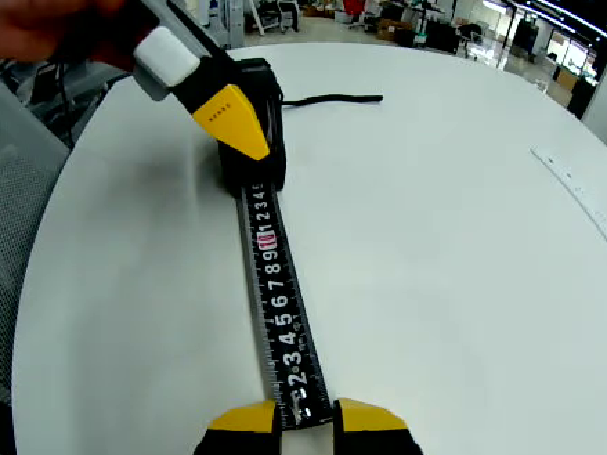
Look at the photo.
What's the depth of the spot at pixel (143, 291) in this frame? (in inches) 6.1in
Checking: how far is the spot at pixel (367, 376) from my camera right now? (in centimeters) 12.6cm
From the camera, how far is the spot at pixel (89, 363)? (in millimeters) 121mm
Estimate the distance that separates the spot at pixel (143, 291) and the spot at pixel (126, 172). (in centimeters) 13.8cm
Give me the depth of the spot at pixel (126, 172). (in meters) 0.233m
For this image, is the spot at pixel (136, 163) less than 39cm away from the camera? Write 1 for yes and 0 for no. 1
